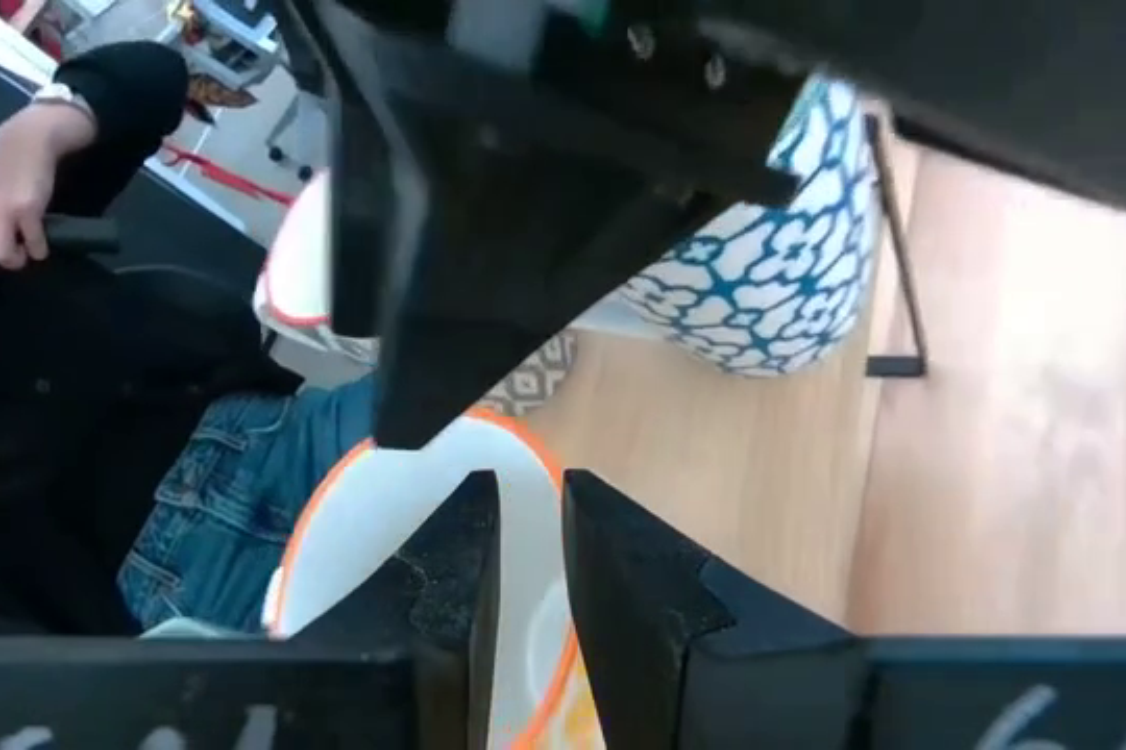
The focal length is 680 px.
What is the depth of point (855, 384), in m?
0.221
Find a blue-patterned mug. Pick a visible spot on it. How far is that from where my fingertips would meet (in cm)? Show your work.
Where the fingertips would meet: at (538, 494), depth: about 10.9 cm
Blue-patterned mug: at (753, 292), depth: about 17.9 cm
Forward = object depth - fingertip depth = 17.9 - 10.9 = 7.0 cm
Right of the fingertips: about 6.4 cm
Down from the fingertips: about -4.2 cm
Distance = sqrt(forward^2 + right^2 + down^2) = sqrt(7.0^2 + 6.4^2 + (-4.2)^2) = 10.4 cm
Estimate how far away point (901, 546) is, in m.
0.314
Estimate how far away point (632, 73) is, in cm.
7.6
